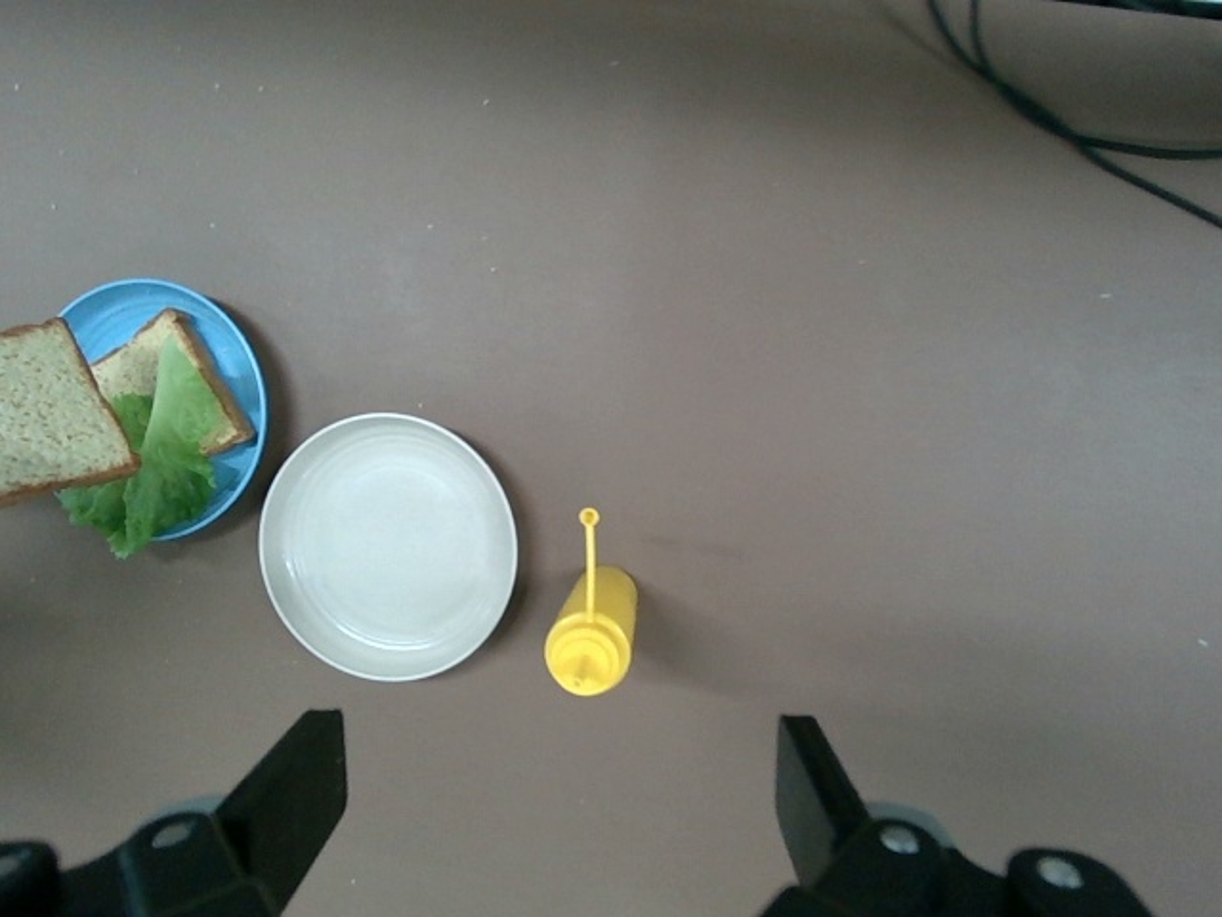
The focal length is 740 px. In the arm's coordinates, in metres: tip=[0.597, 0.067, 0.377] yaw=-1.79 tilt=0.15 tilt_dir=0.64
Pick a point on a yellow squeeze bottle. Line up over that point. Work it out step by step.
Yellow squeeze bottle: at (587, 650)
Spot straight below the gripper: (655, 531)
Offset right in the picture ≈ -0.031 m
Offset up in the picture ≈ -0.049 m
Picture right, in the arm's axes = (cos(yaw), sin(yaw)) = (cos(-1.79), sin(-1.79)) = (-0.217, -0.976)
Picture up, in the arm's axes = (-sin(yaw), cos(yaw)) = (0.976, -0.217)
Move = offset right × picture right + offset up × picture up = -0.031 × (-0.217, -0.976) + (-0.049) × (0.976, -0.217) = (-0.041, 0.041) m
New position = tip + move = (0.597, 0.067) + (-0.041, 0.041) = (0.556, 0.108) m
Length of the move = √((-0.041)² + 0.041²) = 0.058 m
Lined up to begin with (within 0.02 m)? 0.058 ≥ 0.02, so no
